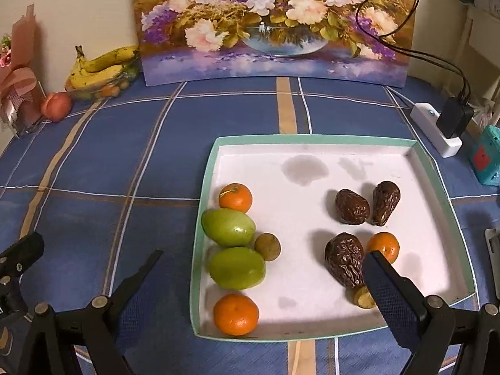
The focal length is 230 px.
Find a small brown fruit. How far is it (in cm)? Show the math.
Position in the image: (267, 247)
Opposite edges: (258, 236), (278, 256)
Span in the image = sqrt((278 - 258)**2 + (256 - 236)**2) = 28 px
Actual span ~ 2.7 cm
Distance = focal length * actual span / span in the image = 230 * 2.7 / 28 = 22.2 cm
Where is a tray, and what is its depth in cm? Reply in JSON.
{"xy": [440, 187], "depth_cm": 24.2}
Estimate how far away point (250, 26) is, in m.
0.37
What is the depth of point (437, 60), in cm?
43.8
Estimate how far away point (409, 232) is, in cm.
23.6
